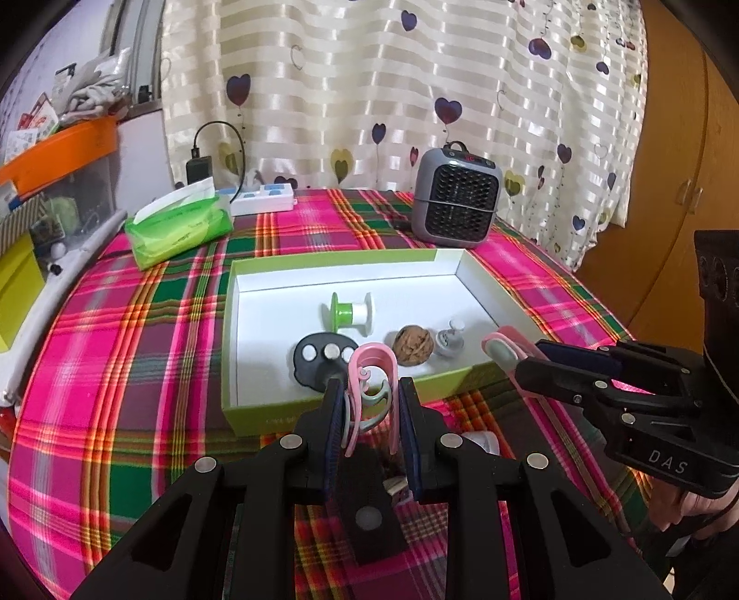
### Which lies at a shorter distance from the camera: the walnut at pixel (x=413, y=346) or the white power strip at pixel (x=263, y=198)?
the walnut

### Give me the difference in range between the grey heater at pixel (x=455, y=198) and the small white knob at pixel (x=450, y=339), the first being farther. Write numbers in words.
five inches

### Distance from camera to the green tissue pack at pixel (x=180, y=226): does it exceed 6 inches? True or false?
true

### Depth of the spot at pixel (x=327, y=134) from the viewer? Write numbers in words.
nineteen inches

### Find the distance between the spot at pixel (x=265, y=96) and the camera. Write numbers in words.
fourteen inches

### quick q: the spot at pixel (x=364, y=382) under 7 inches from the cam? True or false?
true

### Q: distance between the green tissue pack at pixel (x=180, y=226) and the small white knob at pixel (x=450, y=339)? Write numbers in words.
thirteen inches

